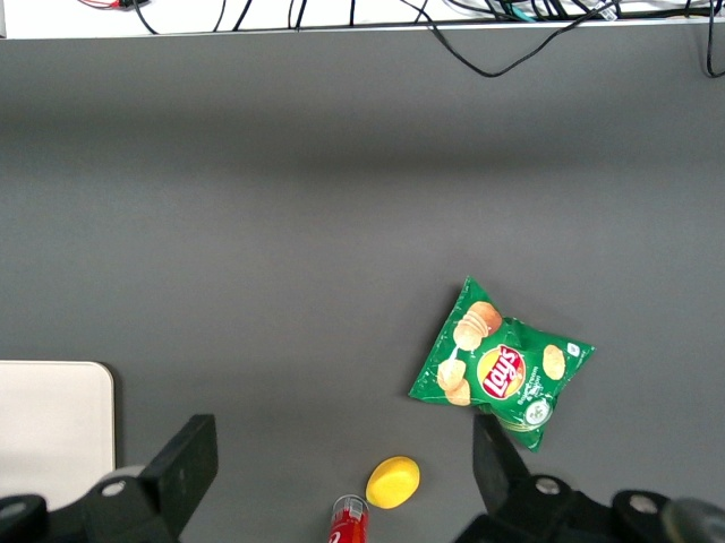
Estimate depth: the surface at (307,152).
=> 24.7 inches
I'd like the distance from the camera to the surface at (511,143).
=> 24.6 inches
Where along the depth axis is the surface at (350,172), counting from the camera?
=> 24.7 inches
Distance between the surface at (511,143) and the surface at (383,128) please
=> 7.0 inches
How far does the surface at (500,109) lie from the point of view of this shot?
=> 24.6 inches
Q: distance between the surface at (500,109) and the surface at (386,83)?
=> 6.3 inches
